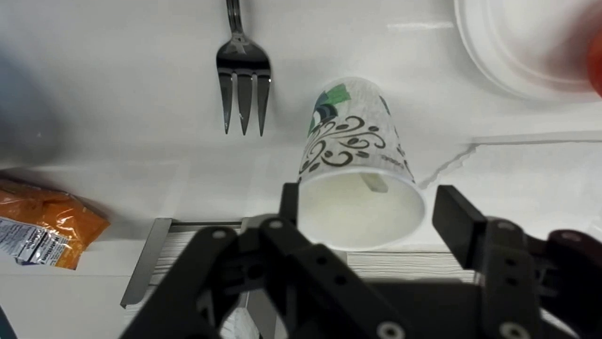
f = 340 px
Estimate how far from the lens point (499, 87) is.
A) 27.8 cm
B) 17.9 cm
A
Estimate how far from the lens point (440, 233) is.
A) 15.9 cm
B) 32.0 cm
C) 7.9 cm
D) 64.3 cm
A
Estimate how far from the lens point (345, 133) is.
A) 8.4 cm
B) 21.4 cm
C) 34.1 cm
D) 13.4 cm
B
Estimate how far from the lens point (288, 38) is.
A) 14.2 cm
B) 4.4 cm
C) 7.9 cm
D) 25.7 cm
D
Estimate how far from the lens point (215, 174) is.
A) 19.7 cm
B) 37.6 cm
B
